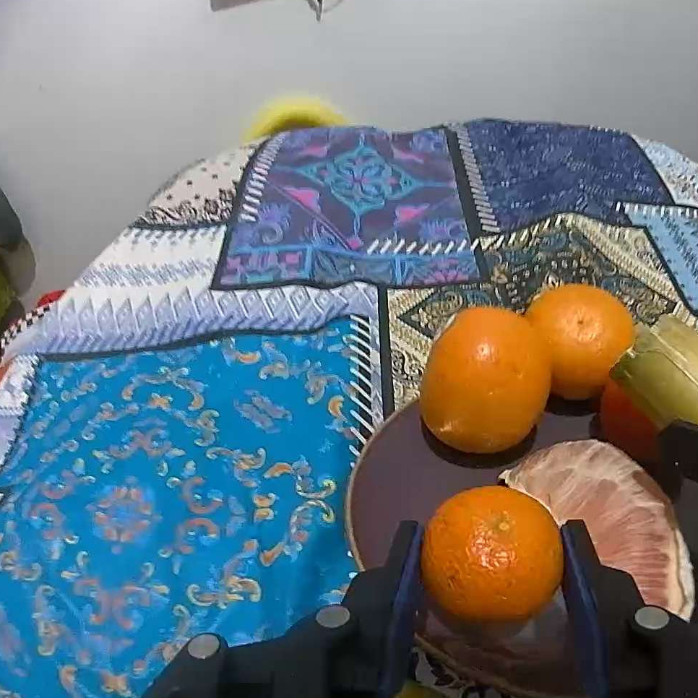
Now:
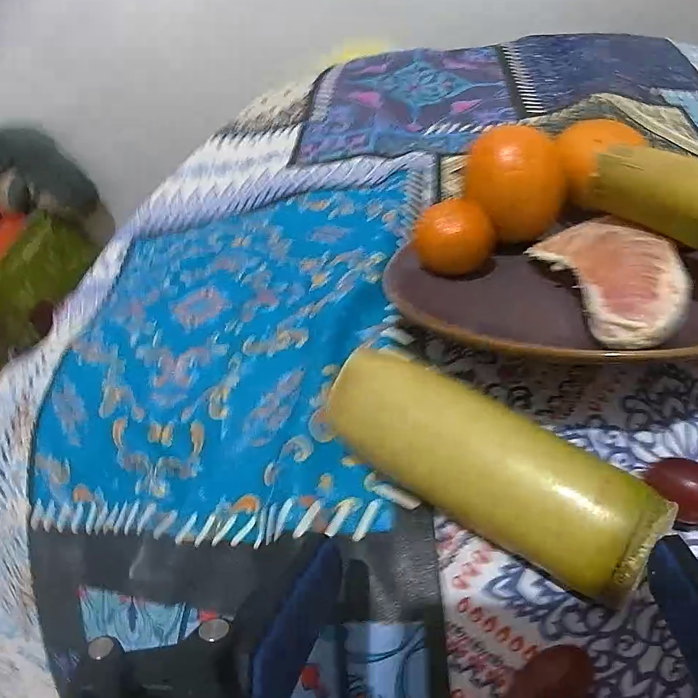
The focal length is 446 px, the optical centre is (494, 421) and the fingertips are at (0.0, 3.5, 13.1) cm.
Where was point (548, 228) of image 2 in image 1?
[527, 436]
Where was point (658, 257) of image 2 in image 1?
[662, 537]
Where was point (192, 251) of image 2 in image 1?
[106, 403]
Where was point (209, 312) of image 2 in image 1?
[136, 525]
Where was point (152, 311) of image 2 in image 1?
[70, 510]
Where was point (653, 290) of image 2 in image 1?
[663, 593]
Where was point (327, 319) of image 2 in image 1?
[287, 580]
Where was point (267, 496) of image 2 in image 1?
out of view
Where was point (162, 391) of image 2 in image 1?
[104, 632]
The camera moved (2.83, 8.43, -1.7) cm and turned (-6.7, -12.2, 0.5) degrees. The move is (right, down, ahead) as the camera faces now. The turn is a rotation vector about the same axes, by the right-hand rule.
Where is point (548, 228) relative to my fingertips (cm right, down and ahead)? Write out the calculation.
Same point in image 1: (527, 436)
Lens distortion: too large to triangulate
Estimated depth ≈ 21.5 cm
Right of the camera ≈ 2.8 cm
Down from the camera ≈ -10.0 cm
Offset = (right, down, depth) - fingertips = (2.8, -10.0, 21.5) - (0.0, 3.5, 13.1) = (2.8, -13.5, 8.4) cm
Is that point where the fingertips would close? no
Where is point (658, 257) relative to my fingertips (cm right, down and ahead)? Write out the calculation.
Same point in image 1: (662, 537)
Lens distortion: too large to triangulate
Estimated depth ≈ 14.8 cm
Right of the camera ≈ 6.0 cm
Down from the camera ≈ -6.0 cm
Offset = (right, down, depth) - fingertips = (6.0, -6.0, 14.8) - (0.0, 3.5, 13.1) = (6.0, -9.5, 1.7) cm
Is that point where the fingertips would close? no
